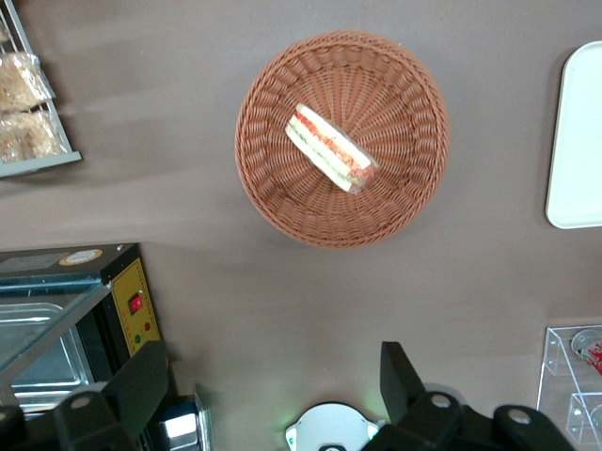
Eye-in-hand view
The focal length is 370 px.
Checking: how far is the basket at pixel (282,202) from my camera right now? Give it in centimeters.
Around 56.3cm.

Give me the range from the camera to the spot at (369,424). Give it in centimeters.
Roughly 69.0cm.

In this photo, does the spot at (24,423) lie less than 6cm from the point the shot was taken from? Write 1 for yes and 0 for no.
0

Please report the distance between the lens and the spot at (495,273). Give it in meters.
Approximately 0.611m.

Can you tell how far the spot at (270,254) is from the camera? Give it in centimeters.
It's roughly 61.7cm from the lens.

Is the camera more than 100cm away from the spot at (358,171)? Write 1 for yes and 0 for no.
0

